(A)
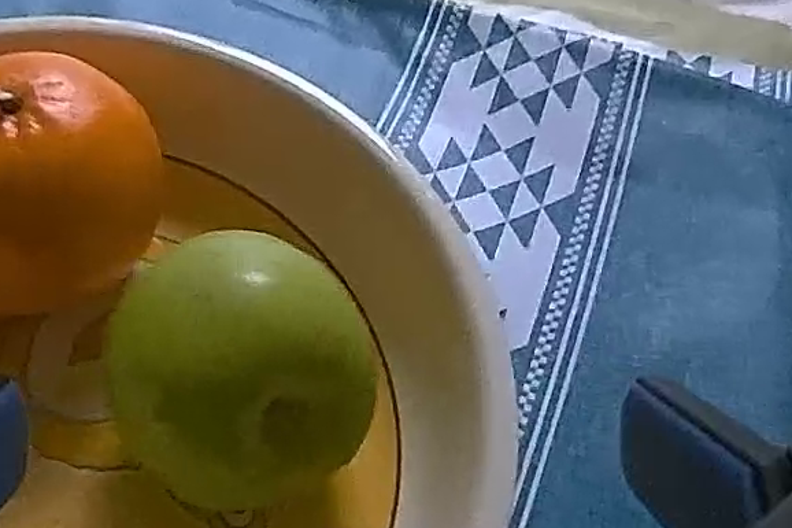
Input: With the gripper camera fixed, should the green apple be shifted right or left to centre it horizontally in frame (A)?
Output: right
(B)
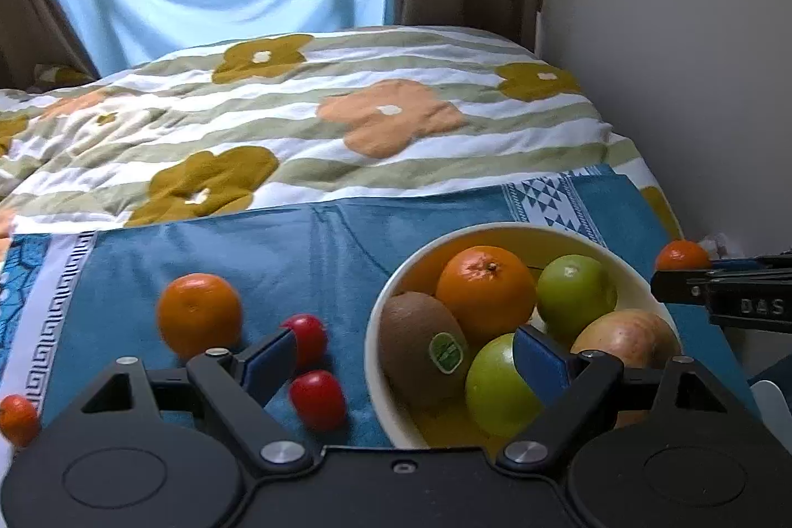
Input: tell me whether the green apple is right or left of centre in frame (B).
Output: right
